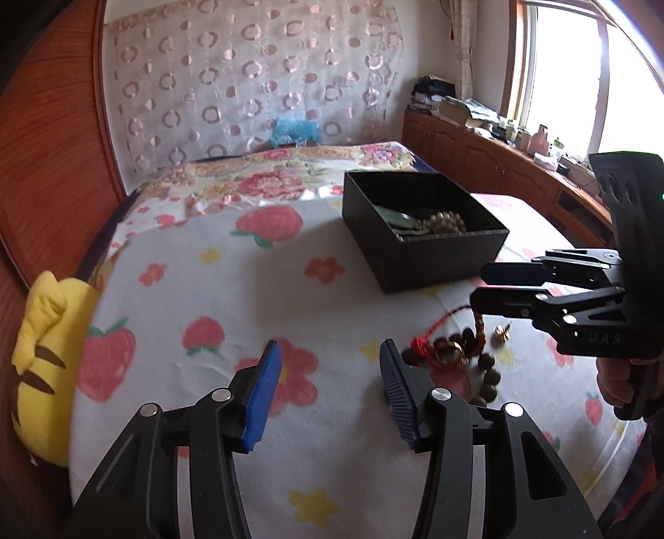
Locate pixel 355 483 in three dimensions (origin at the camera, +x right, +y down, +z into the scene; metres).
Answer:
(0.013, 0.113, 0.110)

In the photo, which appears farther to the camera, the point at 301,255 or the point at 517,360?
the point at 301,255

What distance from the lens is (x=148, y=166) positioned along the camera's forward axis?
1503 mm

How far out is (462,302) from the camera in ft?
0.68

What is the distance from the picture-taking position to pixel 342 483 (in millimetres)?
110

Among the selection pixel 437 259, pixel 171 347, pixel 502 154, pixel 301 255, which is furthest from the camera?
pixel 502 154

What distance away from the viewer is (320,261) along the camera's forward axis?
236mm

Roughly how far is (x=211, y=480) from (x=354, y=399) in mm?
118

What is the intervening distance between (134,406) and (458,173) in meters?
1.94

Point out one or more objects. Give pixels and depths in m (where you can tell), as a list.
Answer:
- box (435, 261): 0.192 m
- yellow plush toy (37, 373)

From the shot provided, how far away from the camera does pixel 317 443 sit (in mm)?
127

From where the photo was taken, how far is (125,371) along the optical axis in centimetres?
14.2

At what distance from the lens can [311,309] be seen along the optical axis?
0.20 m

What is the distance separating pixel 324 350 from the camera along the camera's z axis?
0.17m

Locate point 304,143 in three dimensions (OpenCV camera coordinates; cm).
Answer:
(-19.9, -102.6, 169.1)

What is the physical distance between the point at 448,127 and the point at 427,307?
6.094ft

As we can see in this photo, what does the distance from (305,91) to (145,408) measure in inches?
84.16

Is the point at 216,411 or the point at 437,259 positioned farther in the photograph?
the point at 437,259
